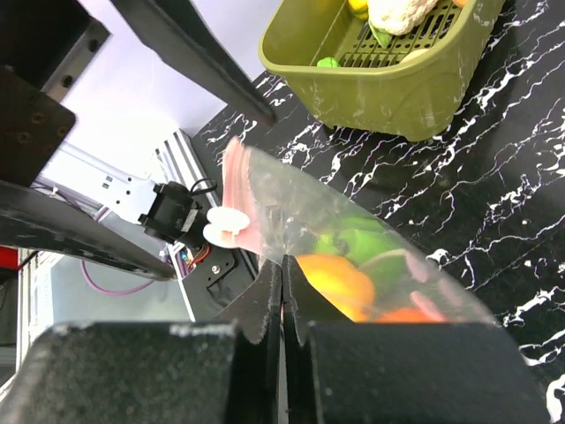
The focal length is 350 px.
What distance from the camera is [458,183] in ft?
1.474

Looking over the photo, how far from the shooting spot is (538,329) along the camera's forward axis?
35.2 centimetres

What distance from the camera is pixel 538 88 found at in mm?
448

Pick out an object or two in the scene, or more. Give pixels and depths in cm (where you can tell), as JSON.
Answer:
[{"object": "white cauliflower", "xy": [402, 13], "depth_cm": 51.2}, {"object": "pink-red zipper", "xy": [236, 181]}]

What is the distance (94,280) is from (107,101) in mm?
376

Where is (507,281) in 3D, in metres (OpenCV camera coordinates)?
(0.246, 0.073, 0.381)

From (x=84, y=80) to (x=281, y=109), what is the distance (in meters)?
0.377

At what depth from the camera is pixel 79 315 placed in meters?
0.717

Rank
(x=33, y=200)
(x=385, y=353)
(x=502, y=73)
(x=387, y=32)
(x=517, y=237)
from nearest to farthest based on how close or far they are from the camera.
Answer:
1. (x=385, y=353)
2. (x=33, y=200)
3. (x=517, y=237)
4. (x=502, y=73)
5. (x=387, y=32)

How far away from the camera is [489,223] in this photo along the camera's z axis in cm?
41.3

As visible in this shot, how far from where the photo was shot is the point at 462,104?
1.607 feet

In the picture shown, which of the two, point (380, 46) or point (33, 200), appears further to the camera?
point (380, 46)

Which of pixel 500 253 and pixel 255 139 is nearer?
pixel 500 253

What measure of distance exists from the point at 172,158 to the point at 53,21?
658 mm

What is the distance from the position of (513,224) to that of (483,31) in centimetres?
24.9

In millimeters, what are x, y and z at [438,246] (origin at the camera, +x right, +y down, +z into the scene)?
(191, 38, 431)

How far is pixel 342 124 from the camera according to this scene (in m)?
0.532

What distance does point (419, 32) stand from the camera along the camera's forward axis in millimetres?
549
